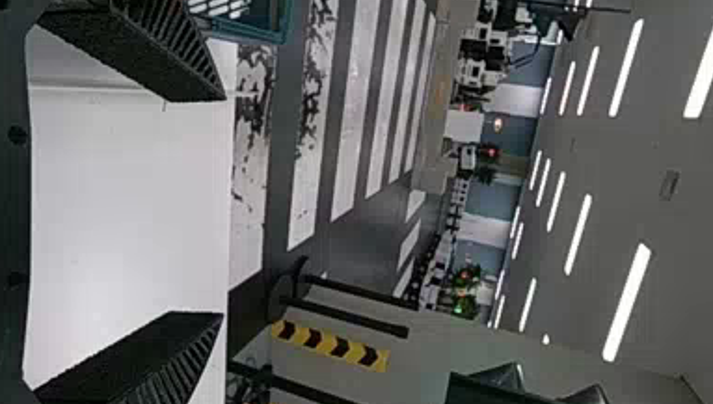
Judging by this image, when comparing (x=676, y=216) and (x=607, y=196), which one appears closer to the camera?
(x=676, y=216)

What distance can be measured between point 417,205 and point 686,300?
5.310 metres

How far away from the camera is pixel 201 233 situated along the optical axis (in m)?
0.605

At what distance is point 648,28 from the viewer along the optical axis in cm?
476.1

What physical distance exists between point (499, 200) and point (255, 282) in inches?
471.78

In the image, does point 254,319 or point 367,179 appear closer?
point 254,319

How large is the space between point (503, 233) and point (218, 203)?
13.579 meters

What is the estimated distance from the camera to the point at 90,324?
0.452 meters

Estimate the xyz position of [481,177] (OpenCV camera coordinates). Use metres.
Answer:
(4.110, -0.797, 13.178)

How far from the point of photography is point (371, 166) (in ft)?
13.686

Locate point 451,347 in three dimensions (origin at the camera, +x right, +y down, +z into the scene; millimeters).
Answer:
(639, 977, 2677)

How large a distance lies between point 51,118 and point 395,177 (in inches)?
200.89

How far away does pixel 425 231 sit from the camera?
396.35 inches

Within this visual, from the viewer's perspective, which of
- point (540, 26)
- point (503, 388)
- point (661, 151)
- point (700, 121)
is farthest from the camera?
point (540, 26)

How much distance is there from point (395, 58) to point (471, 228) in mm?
10170

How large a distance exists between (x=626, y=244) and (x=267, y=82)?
393.0cm

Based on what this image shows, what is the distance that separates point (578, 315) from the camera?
5094 millimetres

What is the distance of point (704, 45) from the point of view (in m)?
3.330

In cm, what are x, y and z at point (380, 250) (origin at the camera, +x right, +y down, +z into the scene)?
(33.5, 66.5, 553.2)

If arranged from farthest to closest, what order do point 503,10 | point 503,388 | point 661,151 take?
1. point 503,10
2. point 661,151
3. point 503,388

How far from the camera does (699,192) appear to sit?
2905mm

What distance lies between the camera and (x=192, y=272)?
601 mm

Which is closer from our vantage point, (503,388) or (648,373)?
(503,388)
